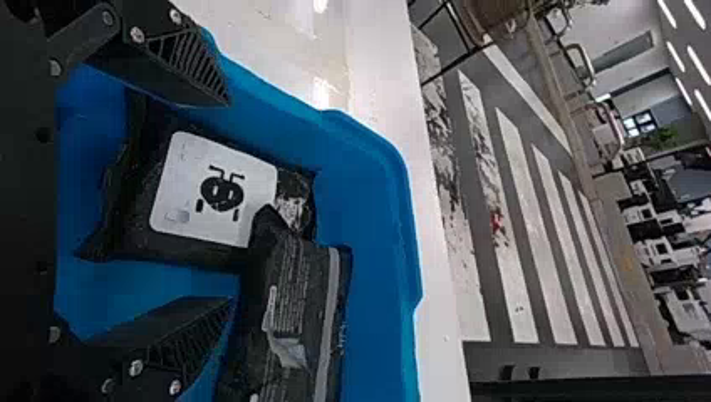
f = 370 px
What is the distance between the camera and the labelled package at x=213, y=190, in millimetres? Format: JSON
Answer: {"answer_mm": 205}
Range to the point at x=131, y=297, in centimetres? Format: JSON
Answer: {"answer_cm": 18.6}
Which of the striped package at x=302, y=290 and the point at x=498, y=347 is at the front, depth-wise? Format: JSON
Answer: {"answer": "striped package at x=302, y=290"}
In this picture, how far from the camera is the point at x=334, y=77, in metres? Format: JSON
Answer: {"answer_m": 0.396}
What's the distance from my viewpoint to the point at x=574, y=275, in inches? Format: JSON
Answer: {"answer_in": 137.7}
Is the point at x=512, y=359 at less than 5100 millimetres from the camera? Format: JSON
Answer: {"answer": true}
